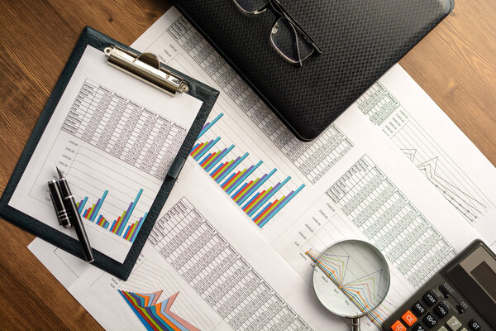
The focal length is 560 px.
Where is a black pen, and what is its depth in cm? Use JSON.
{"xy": [74, 216], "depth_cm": 64.0}
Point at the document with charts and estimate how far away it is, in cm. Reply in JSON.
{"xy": [107, 151], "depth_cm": 65.2}
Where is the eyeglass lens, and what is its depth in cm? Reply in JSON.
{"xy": [289, 41], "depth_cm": 61.6}
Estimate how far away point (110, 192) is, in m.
0.652
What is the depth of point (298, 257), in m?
0.657
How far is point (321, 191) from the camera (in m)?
0.660
